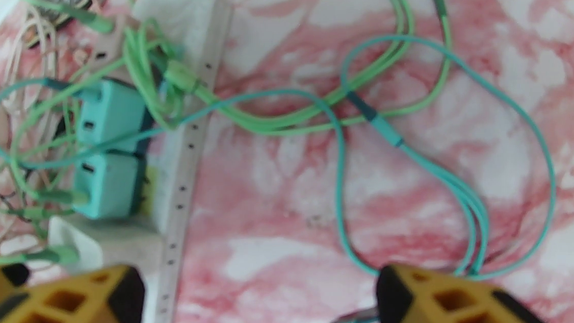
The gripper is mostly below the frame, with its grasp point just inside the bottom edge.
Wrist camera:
- Fingertips: closer than 2 inches to the teal plugs at (115, 185)? Return JSON.
- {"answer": false}
- Do you know how far the fingertips are from the strip at (194, 131) (inches)? Return JSON.
- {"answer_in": 5.9}
